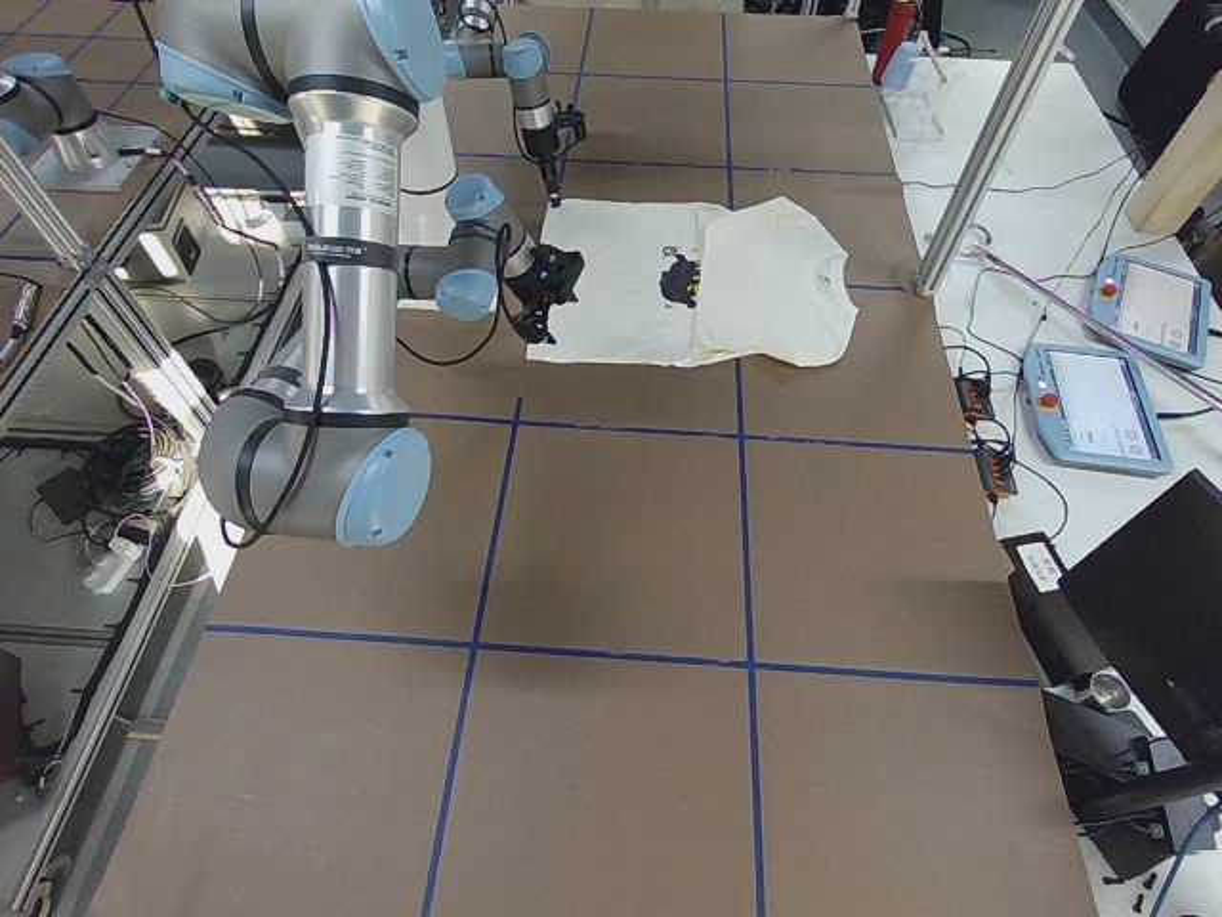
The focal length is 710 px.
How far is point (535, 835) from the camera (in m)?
0.89
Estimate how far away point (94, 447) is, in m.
2.04
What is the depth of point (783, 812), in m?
0.90
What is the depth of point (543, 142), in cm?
146.6
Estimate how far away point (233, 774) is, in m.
0.92
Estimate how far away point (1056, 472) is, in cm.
131.4
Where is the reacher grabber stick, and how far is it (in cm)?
(976, 249), 166.4 cm
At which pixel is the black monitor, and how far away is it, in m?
(1148, 591), 0.864 m
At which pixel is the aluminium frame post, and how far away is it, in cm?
(1045, 33), 101.4 cm
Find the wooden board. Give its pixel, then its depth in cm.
(1188, 176), 158.9 cm
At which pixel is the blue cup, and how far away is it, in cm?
(900, 71), 194.4 cm
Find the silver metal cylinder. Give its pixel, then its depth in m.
(1108, 686), 1.058 m
